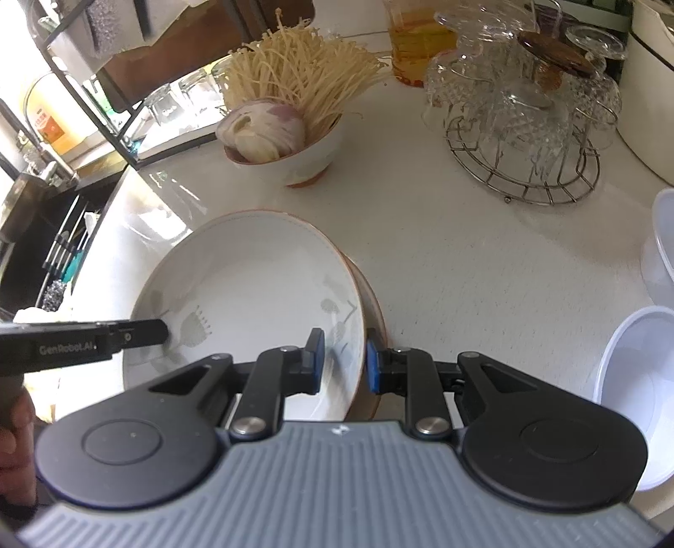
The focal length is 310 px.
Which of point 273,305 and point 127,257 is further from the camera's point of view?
point 127,257

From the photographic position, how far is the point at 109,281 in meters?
0.317

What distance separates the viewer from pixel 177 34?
0.295 metres

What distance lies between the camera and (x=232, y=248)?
0.194 metres

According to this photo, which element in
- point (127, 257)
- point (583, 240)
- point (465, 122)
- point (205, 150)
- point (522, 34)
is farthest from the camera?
point (205, 150)

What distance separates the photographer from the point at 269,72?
0.241 meters

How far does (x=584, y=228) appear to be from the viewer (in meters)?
0.207

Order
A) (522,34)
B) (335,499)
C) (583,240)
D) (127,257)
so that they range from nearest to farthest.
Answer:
1. (335,499)
2. (522,34)
3. (583,240)
4. (127,257)

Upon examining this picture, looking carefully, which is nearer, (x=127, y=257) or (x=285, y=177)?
(x=285, y=177)

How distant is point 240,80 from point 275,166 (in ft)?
0.356

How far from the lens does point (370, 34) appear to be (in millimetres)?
379

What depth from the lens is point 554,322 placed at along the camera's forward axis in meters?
0.183

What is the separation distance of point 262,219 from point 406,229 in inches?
4.77

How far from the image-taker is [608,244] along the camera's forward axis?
19.4cm

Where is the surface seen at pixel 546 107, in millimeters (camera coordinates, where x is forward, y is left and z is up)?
(162, -141, 107)

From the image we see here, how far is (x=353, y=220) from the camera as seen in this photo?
267mm

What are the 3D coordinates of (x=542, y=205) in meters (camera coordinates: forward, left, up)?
(0.227, -0.174, 0.048)

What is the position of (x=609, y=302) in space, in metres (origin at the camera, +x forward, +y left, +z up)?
(0.174, -0.208, -0.032)

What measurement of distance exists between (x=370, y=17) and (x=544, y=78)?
0.321 meters

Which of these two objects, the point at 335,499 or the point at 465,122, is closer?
the point at 335,499

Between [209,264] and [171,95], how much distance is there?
0.378 meters

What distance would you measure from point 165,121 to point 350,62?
0.370m

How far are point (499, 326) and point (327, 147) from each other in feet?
0.626
